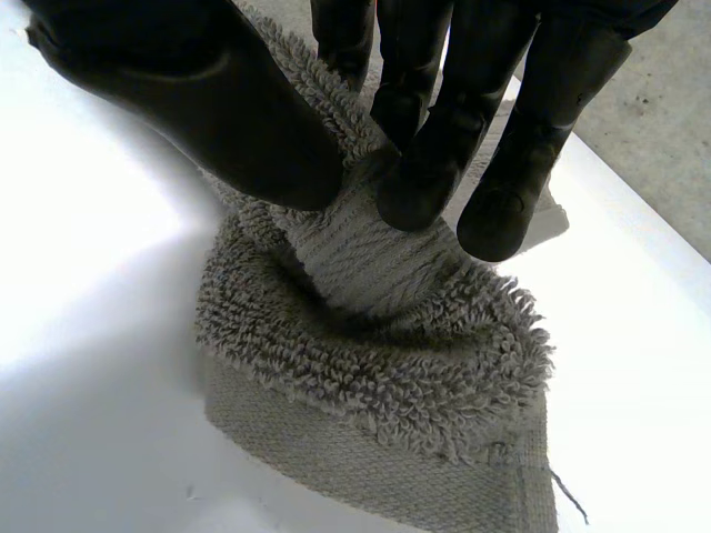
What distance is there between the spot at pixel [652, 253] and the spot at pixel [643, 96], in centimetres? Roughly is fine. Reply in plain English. Straight-line distance, the spot at pixel [652, 253] to the spot at pixel [643, 96]: 20cm.
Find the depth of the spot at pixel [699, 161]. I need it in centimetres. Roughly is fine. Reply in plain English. From the lens, the spot at pixel [699, 161] is about 50cm away.
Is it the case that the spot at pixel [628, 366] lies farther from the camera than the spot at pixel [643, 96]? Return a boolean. False
